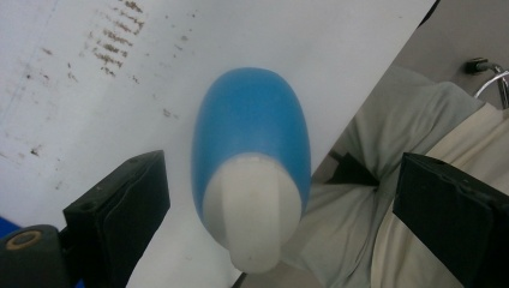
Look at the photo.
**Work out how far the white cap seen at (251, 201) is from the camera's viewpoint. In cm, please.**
7.8 centimetres, roughly.

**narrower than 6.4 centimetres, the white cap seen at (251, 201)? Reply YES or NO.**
YES

